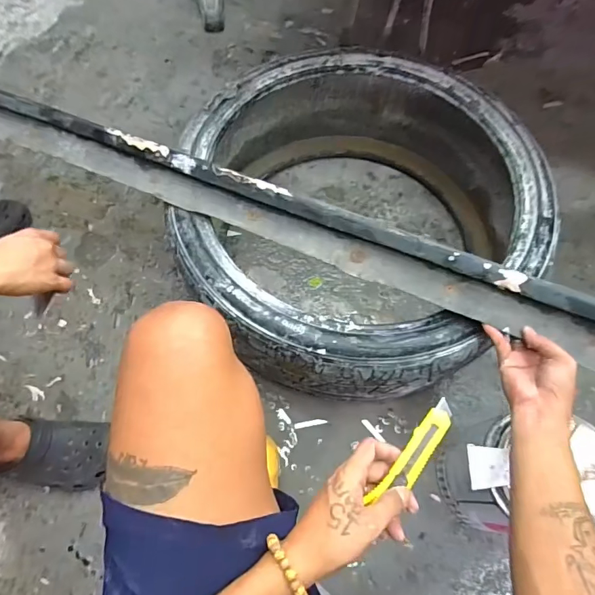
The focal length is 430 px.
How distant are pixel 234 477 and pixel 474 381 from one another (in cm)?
54.7

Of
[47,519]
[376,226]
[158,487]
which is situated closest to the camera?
[158,487]

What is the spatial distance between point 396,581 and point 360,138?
0.84 meters

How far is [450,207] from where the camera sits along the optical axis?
36.42 inches

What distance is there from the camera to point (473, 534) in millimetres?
694

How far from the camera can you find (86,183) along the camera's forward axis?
0.97 m

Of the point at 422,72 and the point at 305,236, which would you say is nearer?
the point at 305,236

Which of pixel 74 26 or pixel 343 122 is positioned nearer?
pixel 343 122

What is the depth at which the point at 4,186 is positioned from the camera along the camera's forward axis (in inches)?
38.00

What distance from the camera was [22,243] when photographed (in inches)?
19.39

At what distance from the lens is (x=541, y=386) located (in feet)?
1.60

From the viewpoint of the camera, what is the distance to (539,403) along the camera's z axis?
47.7 centimetres

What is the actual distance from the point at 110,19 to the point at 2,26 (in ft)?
0.97

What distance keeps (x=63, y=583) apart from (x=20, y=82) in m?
1.13

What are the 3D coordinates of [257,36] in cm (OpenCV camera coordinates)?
(-11.2, -72.6, 118.3)

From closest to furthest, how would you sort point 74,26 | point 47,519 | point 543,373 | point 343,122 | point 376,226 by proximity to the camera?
point 543,373, point 376,226, point 47,519, point 343,122, point 74,26

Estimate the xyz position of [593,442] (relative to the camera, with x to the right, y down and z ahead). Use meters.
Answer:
(0.375, 0.183, 0.538)

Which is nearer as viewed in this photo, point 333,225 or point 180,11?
point 333,225

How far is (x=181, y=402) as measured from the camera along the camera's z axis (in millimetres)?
364

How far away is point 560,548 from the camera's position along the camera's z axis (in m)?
0.35

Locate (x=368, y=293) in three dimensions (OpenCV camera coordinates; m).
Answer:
(0.143, -0.009, 0.861)

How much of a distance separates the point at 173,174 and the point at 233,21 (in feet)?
2.55

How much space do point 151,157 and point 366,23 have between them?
103.0 centimetres
